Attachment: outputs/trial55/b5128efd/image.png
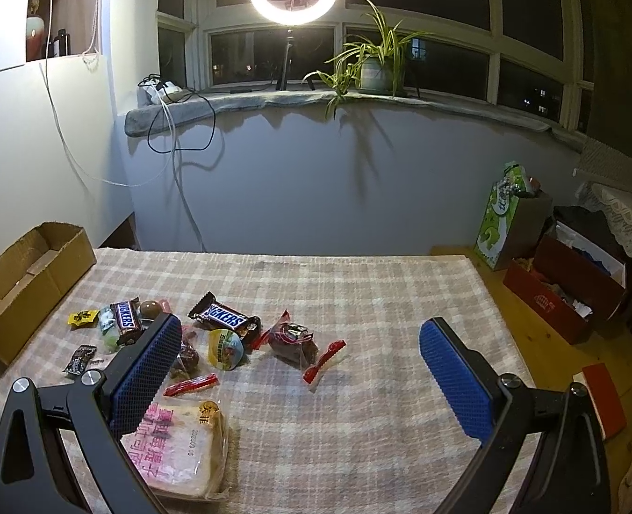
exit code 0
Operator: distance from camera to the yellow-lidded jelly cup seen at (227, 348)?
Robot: 26.0 centimeters.
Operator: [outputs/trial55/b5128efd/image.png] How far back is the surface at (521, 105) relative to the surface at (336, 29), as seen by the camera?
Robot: 16.8 centimeters.
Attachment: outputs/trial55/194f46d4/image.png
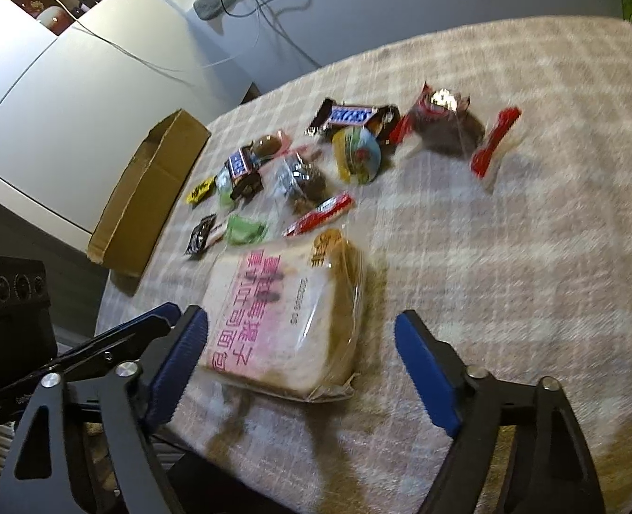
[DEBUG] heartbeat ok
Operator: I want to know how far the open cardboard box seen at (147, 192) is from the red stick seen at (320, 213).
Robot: 26.2 centimeters.
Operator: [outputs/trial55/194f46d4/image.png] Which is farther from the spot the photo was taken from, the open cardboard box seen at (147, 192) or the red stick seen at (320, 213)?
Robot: The open cardboard box.
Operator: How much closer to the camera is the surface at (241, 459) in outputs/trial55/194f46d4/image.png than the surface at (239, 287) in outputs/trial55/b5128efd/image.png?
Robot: 20.3 centimeters.
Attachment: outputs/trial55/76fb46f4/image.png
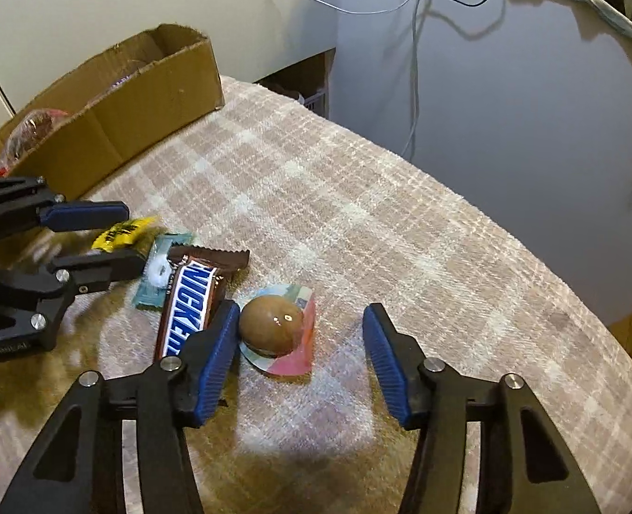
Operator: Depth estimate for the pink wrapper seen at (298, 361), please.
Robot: 11.5 centimeters.
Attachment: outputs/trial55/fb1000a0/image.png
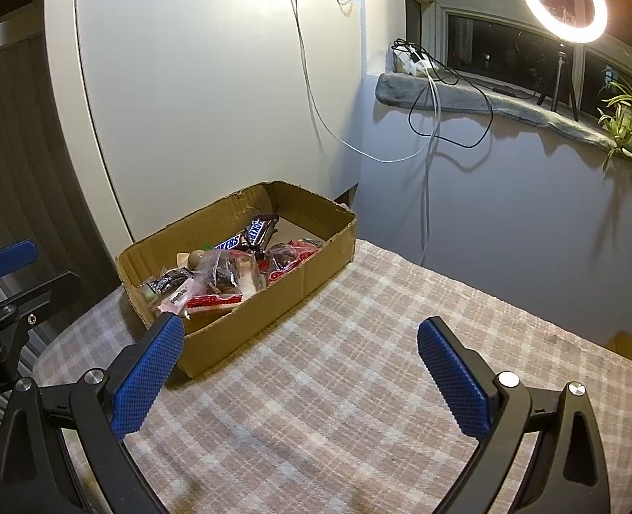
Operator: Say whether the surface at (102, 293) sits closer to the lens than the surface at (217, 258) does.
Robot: No.
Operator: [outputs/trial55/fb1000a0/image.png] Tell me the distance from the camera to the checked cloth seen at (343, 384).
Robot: 24.5 centimeters.
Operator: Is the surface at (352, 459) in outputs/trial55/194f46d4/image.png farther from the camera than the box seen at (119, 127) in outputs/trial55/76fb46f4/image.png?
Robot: No.
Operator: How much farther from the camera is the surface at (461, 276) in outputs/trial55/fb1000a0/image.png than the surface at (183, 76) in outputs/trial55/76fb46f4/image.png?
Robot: 59.4 centimeters.
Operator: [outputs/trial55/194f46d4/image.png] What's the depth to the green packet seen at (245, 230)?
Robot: 24.0 centimeters.
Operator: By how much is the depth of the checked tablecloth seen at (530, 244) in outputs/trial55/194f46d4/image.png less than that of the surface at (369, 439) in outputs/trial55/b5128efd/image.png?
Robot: 8.6 centimeters.
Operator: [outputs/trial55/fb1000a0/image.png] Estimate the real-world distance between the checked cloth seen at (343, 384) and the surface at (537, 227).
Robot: 62.1 centimeters.
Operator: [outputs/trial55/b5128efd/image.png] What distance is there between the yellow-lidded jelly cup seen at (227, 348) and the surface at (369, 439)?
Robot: 15.6 centimeters.
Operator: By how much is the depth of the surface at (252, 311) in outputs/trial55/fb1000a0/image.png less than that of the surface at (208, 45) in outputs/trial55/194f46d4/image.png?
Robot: 35.9 centimeters.
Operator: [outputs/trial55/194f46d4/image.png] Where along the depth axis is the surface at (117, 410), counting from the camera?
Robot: 5.1 centimeters.
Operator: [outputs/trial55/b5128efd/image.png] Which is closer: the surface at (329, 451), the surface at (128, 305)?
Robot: The surface at (329, 451).
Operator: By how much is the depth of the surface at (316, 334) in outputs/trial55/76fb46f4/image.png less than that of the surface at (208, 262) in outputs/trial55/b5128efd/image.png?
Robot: 27.0 centimeters.
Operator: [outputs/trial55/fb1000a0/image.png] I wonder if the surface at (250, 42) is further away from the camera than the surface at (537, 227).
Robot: No.
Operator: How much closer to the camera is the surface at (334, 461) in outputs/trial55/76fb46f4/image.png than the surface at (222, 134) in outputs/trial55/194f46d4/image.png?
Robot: 27.2 centimeters.
